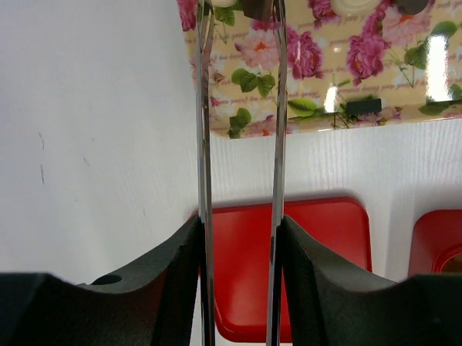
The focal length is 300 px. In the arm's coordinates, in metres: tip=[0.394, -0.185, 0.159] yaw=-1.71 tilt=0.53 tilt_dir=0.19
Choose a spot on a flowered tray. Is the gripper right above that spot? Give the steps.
Flowered tray: at (410, 62)
Spot straight below the gripper: (270, 149)
Gap right in the image ≈ 0.104 m
Gap up in the image ≈ 0.076 m
Image right, in the arm's axes = (cos(yaw), sin(yaw)) = (cos(-1.71), sin(-1.71)) = (-0.139, -0.990)
Image up, in the arm's axes = (-sin(yaw), cos(yaw)) = (0.990, -0.139)
Move = gap right · image right + gap up · image up = 0.104 · (-0.139, -0.990) + 0.076 · (0.990, -0.139) = (0.061, -0.114) m
Target = tip + move = (0.394, -0.185) + (0.061, -0.114) = (0.455, -0.299) m
Distance to move = √(0.061² + (-0.114)²) = 0.129 m
Lined up (within 0.02 m)? 0.129 ≥ 0.02, so no
